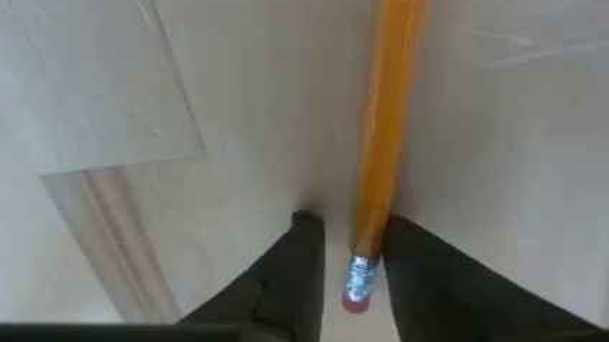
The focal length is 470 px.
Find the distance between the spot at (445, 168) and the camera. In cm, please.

10.1 cm.

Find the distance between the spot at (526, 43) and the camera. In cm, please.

8.4 cm.

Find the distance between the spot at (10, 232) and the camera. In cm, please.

12.5 cm.

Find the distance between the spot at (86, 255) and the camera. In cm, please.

12.6 cm.

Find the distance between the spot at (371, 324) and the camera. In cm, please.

13.0 cm.

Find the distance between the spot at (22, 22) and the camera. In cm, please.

9.2 cm.

